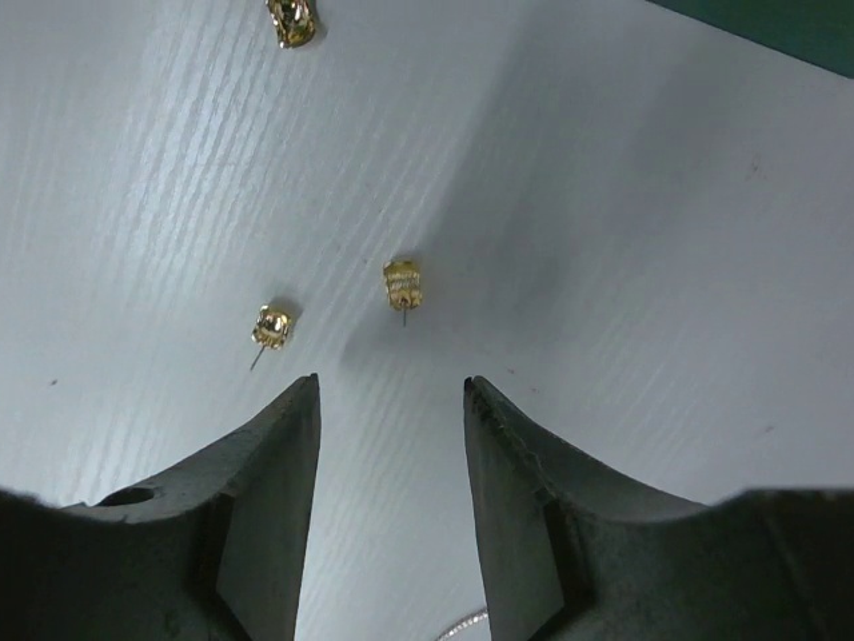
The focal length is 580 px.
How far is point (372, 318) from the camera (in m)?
0.16
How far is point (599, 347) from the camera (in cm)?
15.8
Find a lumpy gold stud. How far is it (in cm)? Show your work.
Location: (400, 270)
Opposite edges: (400, 261), (405, 314)
Apparent span = √((405 - 400)² + (314 - 261)²) = 53 px
Real span ≈ 1.4 cm
Depth = focal length · real span / apparent span = 580 · 1.4 / 53 = 15.3 cm
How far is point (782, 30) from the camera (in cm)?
12.4
